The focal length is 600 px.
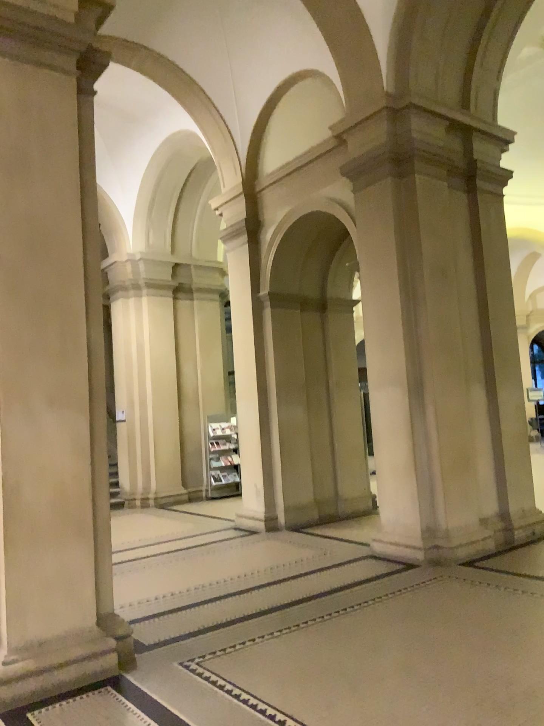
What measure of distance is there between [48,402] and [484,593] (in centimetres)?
361

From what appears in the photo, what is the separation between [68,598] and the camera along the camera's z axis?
3730mm

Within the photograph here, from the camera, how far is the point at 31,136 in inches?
153

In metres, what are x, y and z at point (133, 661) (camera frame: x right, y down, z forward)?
(-0.88, 1.95, 3.84)

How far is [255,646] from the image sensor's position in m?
3.94

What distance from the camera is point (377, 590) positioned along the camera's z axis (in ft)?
16.3

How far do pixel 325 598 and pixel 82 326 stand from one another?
2863 millimetres

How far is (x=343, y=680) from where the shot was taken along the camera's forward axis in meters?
3.38

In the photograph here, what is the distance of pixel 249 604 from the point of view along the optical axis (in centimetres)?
479

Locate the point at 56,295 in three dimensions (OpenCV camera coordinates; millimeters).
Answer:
(-1368, -384, 3852)

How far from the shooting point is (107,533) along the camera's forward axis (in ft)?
13.5

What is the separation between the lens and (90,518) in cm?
394

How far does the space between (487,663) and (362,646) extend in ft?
2.48

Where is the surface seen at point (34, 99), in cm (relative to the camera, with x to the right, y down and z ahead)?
(-154, -167, 393)

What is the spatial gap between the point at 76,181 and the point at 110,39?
3.88ft

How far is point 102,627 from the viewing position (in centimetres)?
385
